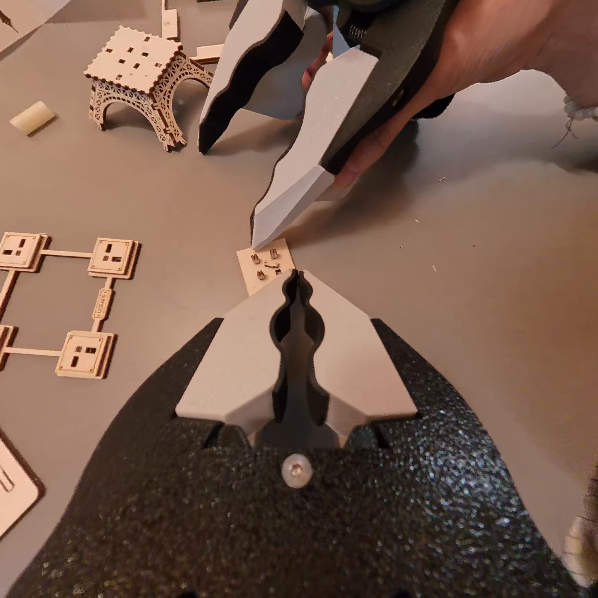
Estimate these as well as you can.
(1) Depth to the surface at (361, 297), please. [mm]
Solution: Roughly 154 mm.
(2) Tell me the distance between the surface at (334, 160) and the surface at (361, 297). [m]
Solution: Around 0.077 m, point to point.
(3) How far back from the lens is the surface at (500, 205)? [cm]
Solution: The depth is 17.0 cm.
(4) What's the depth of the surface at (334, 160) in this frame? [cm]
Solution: The depth is 11.0 cm.
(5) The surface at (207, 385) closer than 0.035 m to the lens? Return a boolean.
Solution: False
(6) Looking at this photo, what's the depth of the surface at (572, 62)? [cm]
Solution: 12.6 cm or so.
